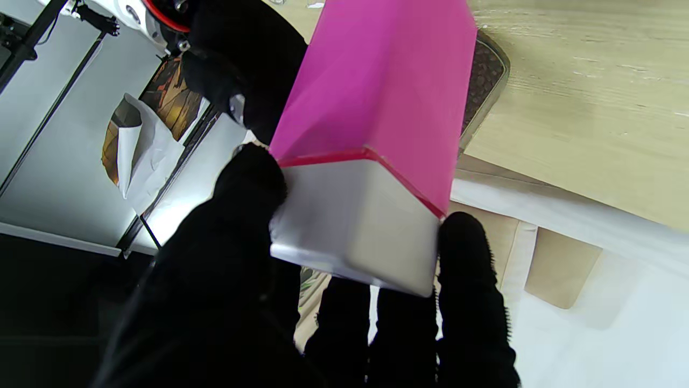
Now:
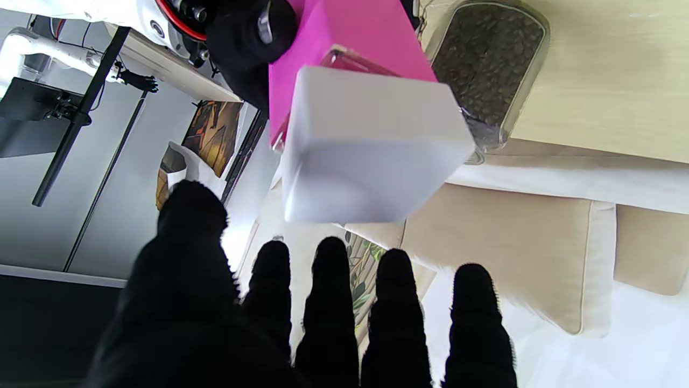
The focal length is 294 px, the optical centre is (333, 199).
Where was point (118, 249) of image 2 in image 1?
[48, 199]
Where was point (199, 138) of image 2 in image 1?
[160, 95]
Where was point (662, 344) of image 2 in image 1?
[552, 348]
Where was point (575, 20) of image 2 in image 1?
[530, 65]
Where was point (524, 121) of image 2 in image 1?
[477, 142]
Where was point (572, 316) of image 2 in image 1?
hidden
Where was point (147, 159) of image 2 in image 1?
[96, 108]
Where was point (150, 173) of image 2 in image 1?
[98, 124]
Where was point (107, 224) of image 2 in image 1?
[41, 172]
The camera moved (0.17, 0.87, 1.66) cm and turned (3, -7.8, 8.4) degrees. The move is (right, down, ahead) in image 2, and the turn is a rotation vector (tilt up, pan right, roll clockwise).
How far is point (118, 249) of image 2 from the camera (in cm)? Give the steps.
Match in image 1: (48, 199)
Lens distortion: small
Without the rotation = (48, 199) rotated by (-3, 7.8, -8.4) degrees = (119, 248)
Parallax in x = 119 - 118 = 1 px, too small to triangulate
Estimated depth ≈ 255.2 cm
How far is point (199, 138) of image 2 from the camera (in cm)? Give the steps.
Match in image 1: (160, 95)
Lens distortion: small
Without the rotation = (160, 95) rotated by (-3, 7.8, -8.4) degrees = (201, 140)
Parallax in x = 201 - 199 = 2 px, too small to triangulate
Estimated depth ≈ 244.9 cm
